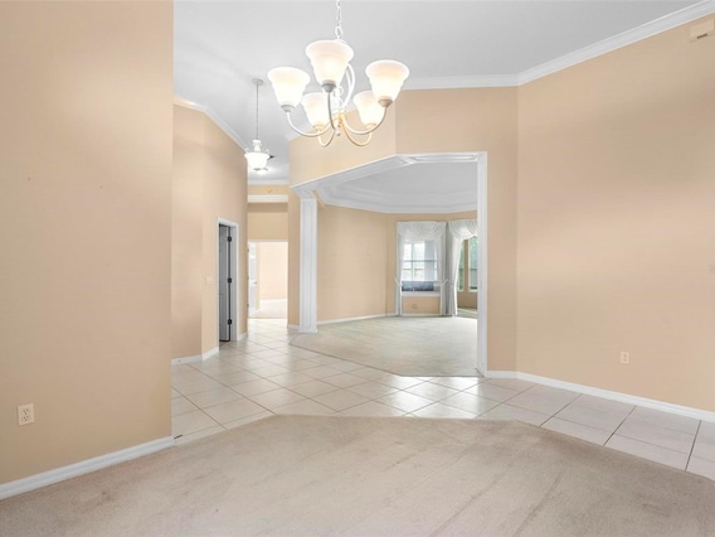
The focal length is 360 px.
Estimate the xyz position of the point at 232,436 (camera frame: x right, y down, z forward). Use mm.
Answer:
(-949, 1272, 2700)

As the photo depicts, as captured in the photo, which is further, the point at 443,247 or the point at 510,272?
the point at 443,247

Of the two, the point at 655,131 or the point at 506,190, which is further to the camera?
the point at 506,190

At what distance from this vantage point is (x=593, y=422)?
300cm

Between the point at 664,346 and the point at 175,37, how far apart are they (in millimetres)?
5330

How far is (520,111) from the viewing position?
13.6ft

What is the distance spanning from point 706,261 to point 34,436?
501cm

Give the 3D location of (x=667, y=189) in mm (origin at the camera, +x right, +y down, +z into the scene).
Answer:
(2741, -695, 3226)

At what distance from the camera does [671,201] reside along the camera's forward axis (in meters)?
3.21

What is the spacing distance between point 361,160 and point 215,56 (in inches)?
80.4

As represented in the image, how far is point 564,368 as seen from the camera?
3845mm

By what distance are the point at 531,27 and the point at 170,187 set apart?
11.3 feet

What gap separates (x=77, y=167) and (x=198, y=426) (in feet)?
6.78

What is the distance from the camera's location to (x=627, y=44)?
3.43 m

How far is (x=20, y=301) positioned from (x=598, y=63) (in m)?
5.08

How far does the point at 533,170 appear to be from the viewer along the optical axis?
4.03m

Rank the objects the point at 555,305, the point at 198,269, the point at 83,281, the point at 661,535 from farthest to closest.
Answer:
the point at 198,269, the point at 555,305, the point at 83,281, the point at 661,535

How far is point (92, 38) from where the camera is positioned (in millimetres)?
2217

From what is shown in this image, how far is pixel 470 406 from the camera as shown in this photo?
3.34 m

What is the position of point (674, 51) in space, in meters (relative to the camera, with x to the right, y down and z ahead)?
(2.77, -1.90, 3.20)

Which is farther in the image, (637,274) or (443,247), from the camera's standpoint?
(443,247)

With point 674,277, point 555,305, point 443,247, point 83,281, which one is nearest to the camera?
point 83,281

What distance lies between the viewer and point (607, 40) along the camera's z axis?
349 centimetres
